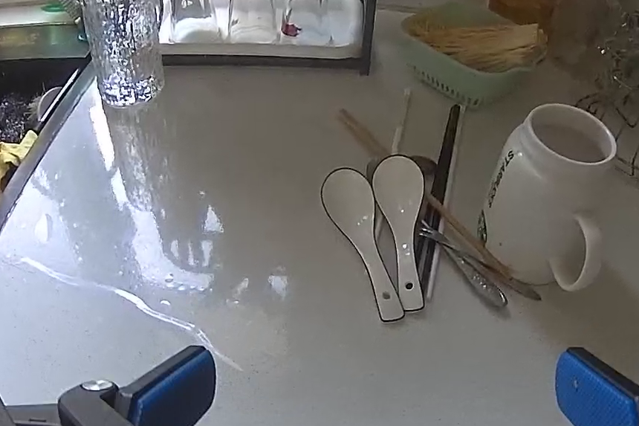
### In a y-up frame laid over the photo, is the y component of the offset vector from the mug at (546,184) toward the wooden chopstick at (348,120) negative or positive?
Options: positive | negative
positive

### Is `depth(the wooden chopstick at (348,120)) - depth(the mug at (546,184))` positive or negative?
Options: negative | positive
positive

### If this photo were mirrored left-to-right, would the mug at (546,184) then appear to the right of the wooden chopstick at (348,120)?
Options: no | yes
no

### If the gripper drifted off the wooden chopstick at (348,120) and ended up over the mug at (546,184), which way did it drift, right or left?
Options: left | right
right

